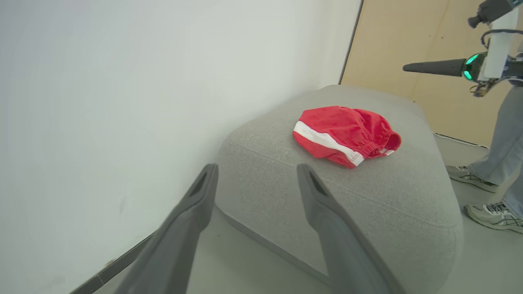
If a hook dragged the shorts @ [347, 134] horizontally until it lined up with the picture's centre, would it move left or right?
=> left
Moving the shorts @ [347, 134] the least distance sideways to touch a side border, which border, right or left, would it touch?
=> right
